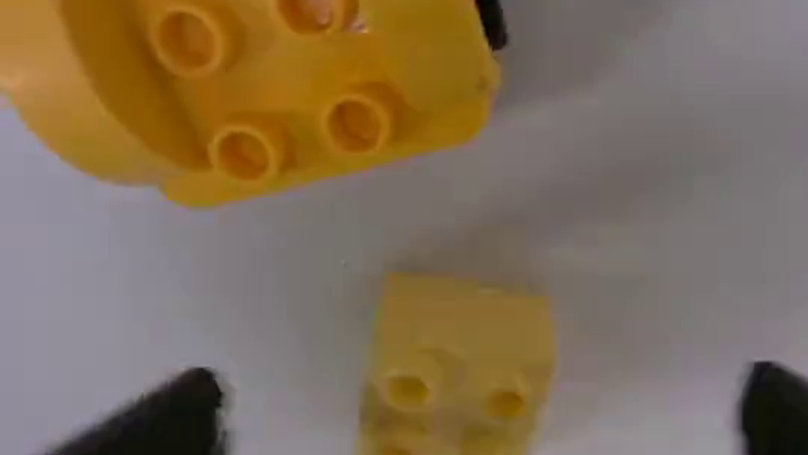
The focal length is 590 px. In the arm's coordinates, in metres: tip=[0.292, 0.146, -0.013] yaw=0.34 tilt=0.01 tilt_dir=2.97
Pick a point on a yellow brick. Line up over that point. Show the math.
Yellow brick: pixel (457, 377)
Spot straight below the gripper: (485, 383)
Offset right in the image: about -0.005 m
Offset up in the image: about 0.001 m
Image right, in the arm's axes = (cos(yaw), sin(yaw)) = (cos(0.34), sin(0.34)) = (0.943, 0.333)
Image up, in the arm's axes = (-sin(yaw), cos(yaw)) = (-0.333, 0.943)
Move = offset right * image right + offset up * image up = -0.005 * (0.943, 0.333) + 0.001 * (-0.333, 0.943) = (-0.005, -0.001) m
Goal = tip + move = (0.292, 0.146) + (-0.005, -0.001) = (0.287, 0.145) m
Distance to move = sqrt((-0.005)^2 + (-0.001)^2) = 0.005 m
Already lined up (within 0.02 m)? 0.005 < 0.02, so yes
